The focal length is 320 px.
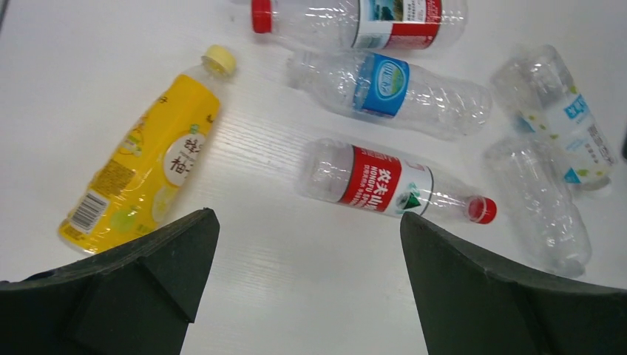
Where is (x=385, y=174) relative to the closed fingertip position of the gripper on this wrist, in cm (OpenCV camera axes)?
(7.2, -2.3, 17.0)

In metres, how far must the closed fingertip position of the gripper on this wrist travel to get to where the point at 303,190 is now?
0.215

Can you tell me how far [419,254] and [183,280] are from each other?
0.283 ft

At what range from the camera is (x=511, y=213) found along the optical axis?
42.6 centimetres

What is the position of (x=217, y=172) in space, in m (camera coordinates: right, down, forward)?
(-0.108, -0.009, 0.343)

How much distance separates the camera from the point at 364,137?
378 mm

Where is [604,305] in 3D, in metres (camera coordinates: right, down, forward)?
(0.039, 0.017, 0.043)

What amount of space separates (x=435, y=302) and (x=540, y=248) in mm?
394

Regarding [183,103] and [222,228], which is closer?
[183,103]

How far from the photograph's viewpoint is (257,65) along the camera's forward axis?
1.142 feet

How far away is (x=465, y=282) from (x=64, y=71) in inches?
15.24

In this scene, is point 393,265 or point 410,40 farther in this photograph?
point 393,265

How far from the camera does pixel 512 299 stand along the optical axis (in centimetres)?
6.2

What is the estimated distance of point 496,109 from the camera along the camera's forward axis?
1.357ft

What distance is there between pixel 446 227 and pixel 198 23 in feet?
1.224

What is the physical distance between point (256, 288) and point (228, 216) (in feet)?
0.283

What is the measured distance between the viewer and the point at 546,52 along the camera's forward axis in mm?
359

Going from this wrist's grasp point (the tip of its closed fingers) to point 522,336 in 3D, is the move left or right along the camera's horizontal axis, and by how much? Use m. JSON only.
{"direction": "right", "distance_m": 0.043}

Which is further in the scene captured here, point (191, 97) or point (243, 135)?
point (243, 135)

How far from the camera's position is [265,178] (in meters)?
0.354

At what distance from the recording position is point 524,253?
0.433 m

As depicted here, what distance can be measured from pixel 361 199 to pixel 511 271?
24.5 cm

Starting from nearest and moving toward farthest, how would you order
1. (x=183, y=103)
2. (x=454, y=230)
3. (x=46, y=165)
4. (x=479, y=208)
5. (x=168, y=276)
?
(x=168, y=276), (x=183, y=103), (x=46, y=165), (x=479, y=208), (x=454, y=230)

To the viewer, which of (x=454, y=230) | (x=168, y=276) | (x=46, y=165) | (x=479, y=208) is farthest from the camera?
(x=454, y=230)

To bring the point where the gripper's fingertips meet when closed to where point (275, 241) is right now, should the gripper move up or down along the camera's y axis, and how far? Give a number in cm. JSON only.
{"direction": "down", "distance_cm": 5.1}

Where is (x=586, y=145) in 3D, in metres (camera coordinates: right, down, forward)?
(0.318, -0.042, 0.375)

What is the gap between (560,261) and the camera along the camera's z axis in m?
0.400
